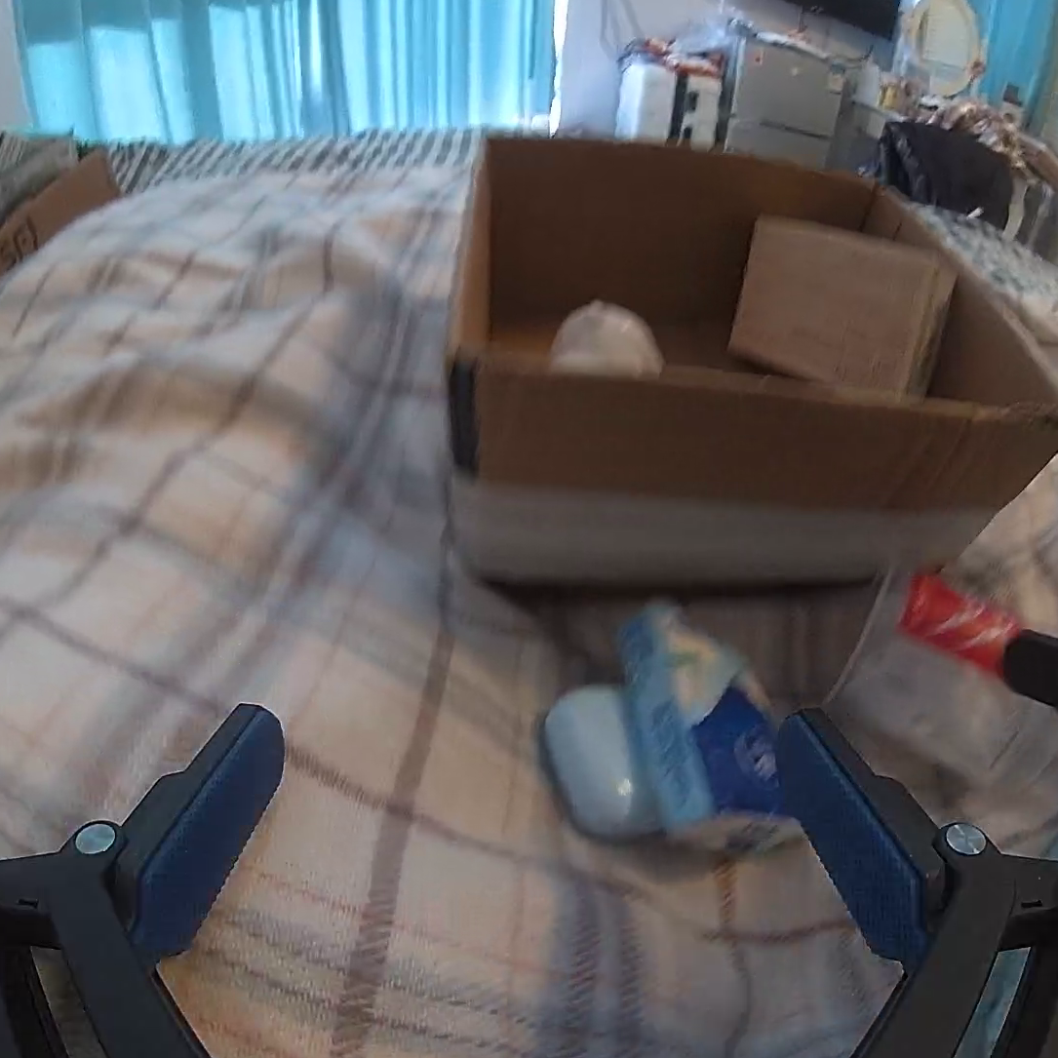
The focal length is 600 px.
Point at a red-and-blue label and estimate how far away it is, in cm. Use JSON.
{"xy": [957, 625], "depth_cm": 15.4}
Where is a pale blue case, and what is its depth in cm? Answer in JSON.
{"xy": [601, 776], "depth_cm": 15.4}
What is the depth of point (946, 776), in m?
0.170
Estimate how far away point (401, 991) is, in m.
0.078
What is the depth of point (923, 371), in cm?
21.3
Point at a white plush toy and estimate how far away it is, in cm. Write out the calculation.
Location: (606, 339)
Opposite edges: (555, 336), (655, 341)
Size in the image = sqrt((655 - 555)^2 + (341 - 336)^2) = 100 px
True size ≈ 4.2 cm
Distance = focal length * true size / size in the image = 600 * 4.2 / 100 = 25.2 cm
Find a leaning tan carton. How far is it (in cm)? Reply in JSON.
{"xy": [840, 313], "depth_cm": 23.3}
